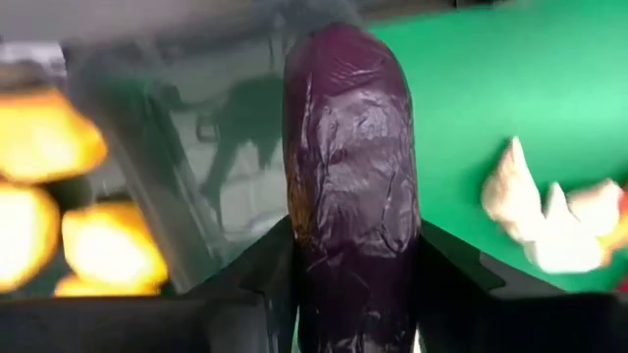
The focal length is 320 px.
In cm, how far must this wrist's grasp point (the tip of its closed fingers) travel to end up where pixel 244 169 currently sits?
15.2

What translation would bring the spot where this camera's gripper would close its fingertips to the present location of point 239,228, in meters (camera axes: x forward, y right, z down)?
(0.149, -0.070, 0.023)

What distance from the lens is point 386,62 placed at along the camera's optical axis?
0.295 ft

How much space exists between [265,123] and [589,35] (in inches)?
10.98

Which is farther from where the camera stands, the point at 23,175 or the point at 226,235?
the point at 226,235

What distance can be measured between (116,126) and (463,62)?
0.257 meters

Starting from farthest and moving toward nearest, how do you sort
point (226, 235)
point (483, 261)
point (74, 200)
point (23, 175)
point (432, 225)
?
1. point (226, 235)
2. point (74, 200)
3. point (23, 175)
4. point (432, 225)
5. point (483, 261)

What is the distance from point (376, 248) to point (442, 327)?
24 millimetres

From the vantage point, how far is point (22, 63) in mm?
185

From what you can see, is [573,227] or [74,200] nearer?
[74,200]

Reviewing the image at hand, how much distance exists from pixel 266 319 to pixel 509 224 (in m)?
0.297

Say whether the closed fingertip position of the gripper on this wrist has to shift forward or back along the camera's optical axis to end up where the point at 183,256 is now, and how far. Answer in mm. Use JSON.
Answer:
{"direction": "forward", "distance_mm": 114}

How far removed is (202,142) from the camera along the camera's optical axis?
23.4 centimetres

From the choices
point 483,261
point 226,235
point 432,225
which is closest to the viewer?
point 483,261

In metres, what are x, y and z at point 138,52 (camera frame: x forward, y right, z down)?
(0.207, -0.115, -0.082)

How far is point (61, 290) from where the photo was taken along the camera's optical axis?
0.695ft

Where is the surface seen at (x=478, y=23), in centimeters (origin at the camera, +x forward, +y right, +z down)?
(24.5, 12.8, -12.0)

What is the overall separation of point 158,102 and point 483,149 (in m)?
0.264

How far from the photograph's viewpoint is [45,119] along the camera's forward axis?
17.3 cm

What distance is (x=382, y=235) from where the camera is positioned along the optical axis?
0.268ft

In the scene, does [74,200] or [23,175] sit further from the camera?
[74,200]

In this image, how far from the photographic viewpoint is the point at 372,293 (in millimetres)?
81

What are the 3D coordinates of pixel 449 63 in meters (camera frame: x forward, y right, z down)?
(0.251, 0.108, -0.090)

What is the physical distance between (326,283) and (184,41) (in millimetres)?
197

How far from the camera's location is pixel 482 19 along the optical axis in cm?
24.5

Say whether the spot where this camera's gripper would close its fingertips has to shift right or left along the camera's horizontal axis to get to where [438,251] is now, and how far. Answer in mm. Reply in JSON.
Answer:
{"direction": "right", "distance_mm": 19}

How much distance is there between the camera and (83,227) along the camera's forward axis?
0.193 meters
